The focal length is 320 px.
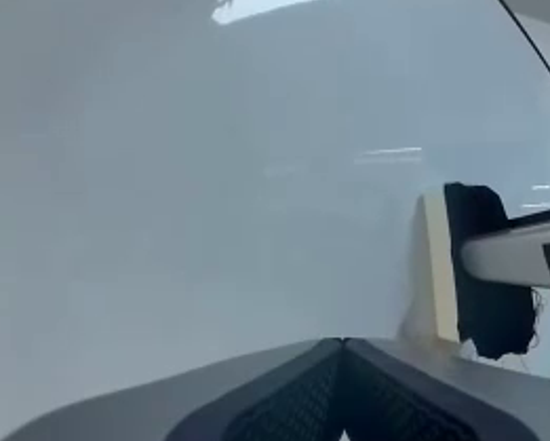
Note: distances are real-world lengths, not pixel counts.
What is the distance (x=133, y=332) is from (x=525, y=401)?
133 millimetres

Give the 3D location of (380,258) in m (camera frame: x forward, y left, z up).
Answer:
(0.195, -0.066, -0.025)

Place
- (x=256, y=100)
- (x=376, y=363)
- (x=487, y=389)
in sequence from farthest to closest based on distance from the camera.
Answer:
(x=256, y=100), (x=376, y=363), (x=487, y=389)

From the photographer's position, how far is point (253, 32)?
16.2 centimetres

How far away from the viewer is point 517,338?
179mm

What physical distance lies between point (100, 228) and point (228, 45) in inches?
4.23

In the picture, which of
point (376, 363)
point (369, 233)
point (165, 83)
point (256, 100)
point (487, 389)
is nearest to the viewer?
point (487, 389)

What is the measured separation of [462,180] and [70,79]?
0.296 meters

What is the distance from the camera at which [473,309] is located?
183 millimetres

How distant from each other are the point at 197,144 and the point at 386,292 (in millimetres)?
143

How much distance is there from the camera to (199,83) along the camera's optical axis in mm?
146

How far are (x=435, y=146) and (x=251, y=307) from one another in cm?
19.8

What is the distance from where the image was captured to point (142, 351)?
0.418 ft

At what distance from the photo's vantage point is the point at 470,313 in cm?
18.4

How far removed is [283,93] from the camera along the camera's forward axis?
16.9 cm

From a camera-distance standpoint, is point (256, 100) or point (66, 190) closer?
point (66, 190)

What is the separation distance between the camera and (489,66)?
13.36 inches

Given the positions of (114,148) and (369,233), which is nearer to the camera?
(114,148)

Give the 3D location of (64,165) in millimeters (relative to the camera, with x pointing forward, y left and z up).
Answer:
(118, 83, 19)

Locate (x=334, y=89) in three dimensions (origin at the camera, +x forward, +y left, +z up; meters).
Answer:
(0.188, -0.035, 0.083)

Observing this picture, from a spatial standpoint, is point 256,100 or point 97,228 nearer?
point 97,228

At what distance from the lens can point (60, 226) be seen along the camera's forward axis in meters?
0.117

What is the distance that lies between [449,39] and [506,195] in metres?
0.201
